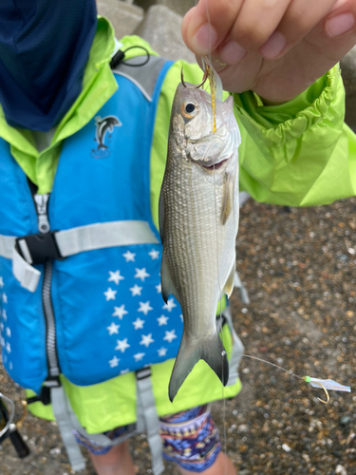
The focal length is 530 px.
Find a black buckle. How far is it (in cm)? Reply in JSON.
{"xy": [38, 248], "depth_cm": 72.4}
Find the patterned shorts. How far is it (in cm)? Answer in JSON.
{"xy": [178, 439], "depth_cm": 82.4}
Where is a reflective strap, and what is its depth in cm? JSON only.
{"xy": [104, 237], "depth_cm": 72.7}
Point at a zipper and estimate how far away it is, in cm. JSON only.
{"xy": [46, 288], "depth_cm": 74.9}
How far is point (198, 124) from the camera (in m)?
0.536
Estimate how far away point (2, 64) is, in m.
0.692
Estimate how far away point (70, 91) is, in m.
0.703
